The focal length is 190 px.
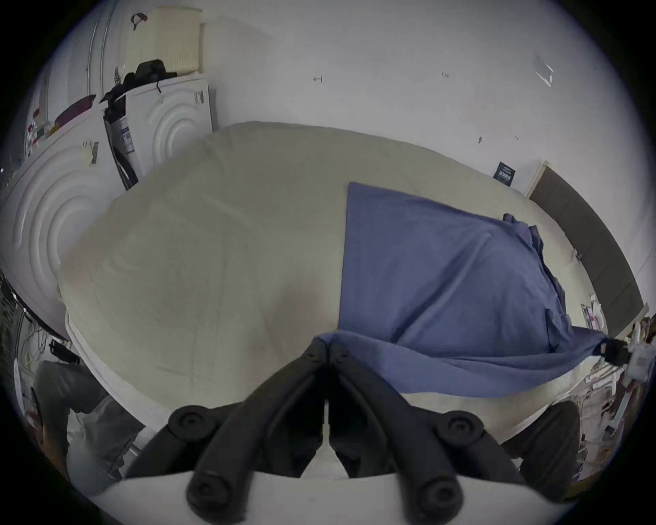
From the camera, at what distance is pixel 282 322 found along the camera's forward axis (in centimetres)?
20.4

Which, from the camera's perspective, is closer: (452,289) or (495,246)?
(452,289)

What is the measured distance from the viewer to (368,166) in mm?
498

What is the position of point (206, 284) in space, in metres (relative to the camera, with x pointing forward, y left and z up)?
(0.220, 0.158, -0.027)

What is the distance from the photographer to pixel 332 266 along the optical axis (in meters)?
0.26

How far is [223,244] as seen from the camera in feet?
0.86

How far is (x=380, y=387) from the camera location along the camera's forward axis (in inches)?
2.60

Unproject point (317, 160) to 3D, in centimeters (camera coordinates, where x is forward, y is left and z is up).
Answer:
(48.3, 3.0, 28.1)

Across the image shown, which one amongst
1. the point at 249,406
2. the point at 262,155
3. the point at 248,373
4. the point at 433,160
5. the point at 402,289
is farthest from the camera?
the point at 433,160

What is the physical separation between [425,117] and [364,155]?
639mm

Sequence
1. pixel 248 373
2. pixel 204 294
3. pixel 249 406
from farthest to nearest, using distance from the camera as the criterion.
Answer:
pixel 204 294 → pixel 248 373 → pixel 249 406

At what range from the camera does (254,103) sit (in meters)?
0.81

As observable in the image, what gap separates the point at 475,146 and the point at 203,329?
4.739ft

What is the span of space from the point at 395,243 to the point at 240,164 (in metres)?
0.44

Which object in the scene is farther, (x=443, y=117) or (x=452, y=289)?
(x=443, y=117)

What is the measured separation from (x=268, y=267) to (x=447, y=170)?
0.82m

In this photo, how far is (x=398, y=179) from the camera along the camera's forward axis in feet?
1.52

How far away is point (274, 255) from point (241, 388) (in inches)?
6.76

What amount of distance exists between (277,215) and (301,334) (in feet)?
0.66

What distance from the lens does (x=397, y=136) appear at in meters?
0.89

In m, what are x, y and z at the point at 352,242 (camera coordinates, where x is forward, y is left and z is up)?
(0.289, -0.036, 0.031)

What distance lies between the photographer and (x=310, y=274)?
0.25 m

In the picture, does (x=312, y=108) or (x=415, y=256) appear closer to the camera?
(x=415, y=256)
